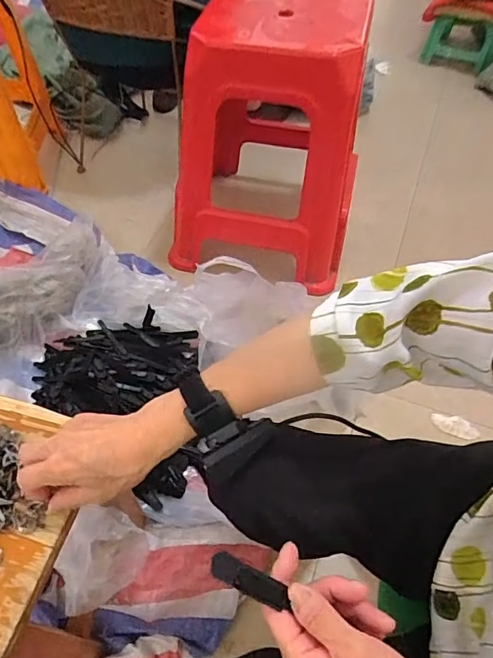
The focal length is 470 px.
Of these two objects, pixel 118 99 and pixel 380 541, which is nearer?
pixel 380 541

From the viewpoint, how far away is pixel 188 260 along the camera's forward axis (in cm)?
118.1

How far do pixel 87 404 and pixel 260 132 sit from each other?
0.881 m

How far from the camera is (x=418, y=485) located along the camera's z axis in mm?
428

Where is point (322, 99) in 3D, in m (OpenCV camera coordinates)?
(0.128, -0.399, 0.871)

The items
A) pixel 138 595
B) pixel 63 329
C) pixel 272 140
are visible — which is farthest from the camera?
pixel 272 140

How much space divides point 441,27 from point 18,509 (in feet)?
6.875

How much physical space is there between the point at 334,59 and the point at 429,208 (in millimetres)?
757

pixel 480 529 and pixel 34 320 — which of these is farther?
pixel 34 320

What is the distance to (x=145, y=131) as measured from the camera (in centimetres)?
162.8

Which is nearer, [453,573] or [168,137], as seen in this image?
[453,573]

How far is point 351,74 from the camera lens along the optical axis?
0.867 m

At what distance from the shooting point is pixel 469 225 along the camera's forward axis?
59.18 inches

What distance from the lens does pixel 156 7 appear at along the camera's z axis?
0.964m

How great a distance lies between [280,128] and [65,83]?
75.6cm

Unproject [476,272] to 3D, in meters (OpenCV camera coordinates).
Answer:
(0.140, -0.034, 0.308)

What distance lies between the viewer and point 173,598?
0.716 metres

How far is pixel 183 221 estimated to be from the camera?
1071mm

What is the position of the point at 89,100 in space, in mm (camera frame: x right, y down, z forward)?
(-470, -675, 1406)

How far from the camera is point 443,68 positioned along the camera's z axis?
1.845 meters

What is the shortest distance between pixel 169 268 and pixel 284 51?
54.1 centimetres

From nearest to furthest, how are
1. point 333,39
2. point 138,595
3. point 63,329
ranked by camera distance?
1. point 138,595
2. point 333,39
3. point 63,329

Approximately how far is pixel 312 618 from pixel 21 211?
1279 mm
